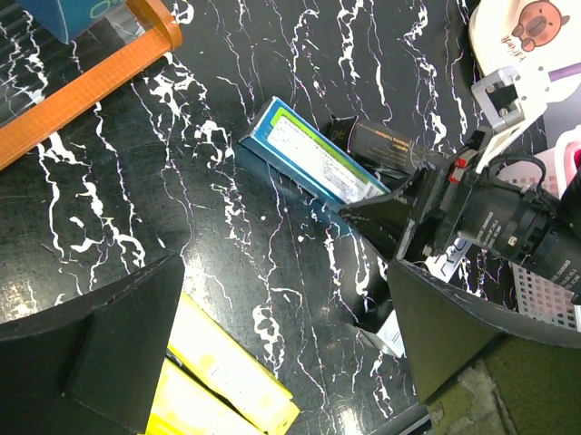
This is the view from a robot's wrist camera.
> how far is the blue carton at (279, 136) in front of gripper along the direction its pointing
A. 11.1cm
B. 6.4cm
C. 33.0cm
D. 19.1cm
D. 19.1cm
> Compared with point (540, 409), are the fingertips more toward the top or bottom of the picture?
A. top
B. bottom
A. top
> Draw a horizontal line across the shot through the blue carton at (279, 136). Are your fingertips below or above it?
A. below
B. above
A. below
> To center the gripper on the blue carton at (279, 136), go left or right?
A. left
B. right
A. left
